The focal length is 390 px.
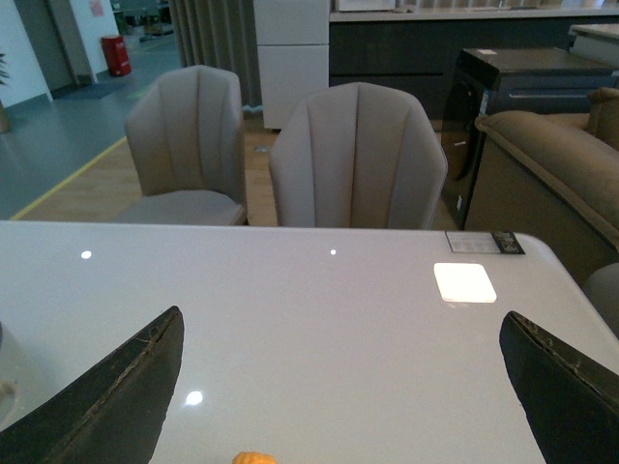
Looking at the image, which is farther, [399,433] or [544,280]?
[544,280]

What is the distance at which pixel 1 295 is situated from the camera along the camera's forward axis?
0.642 meters

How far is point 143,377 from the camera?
0.079 m

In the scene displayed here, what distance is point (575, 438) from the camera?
7.6 cm

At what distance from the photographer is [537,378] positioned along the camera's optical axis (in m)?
0.085

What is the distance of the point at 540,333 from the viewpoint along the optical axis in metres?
0.088

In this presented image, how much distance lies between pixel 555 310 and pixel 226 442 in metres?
0.530

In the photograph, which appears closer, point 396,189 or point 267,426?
point 267,426

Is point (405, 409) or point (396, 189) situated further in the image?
point (396, 189)

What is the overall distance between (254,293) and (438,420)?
0.339 m

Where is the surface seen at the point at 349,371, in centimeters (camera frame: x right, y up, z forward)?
(5.3, -18.1, 51.4)

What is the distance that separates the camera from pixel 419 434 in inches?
17.34

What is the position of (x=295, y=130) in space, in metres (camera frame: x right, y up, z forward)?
(-0.037, 0.273, 0.986)

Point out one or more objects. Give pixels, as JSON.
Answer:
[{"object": "sofa", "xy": [551, 185]}]

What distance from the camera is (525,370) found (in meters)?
0.088

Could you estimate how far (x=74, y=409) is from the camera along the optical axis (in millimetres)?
65

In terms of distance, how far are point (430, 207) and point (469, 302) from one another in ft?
1.163

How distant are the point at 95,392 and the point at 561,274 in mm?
794
